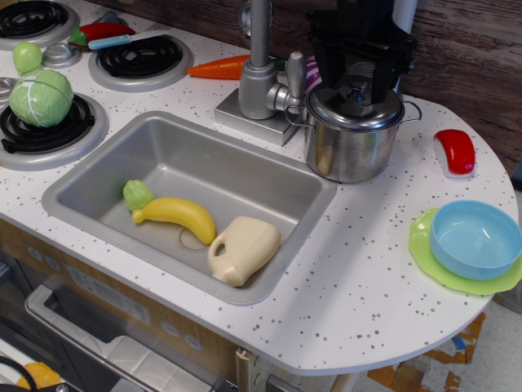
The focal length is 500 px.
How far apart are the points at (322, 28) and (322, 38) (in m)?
0.009
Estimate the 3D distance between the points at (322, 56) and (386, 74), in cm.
6.3
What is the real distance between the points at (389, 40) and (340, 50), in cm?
5.2
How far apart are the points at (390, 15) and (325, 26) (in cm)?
5.4
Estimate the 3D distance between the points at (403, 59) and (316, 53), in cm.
7.9
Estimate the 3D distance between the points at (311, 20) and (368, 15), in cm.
6.1
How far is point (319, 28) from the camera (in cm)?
43.7
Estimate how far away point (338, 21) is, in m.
0.407
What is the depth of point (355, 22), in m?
0.397
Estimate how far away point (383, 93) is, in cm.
43.4
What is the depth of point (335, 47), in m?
0.441
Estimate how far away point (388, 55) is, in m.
0.408
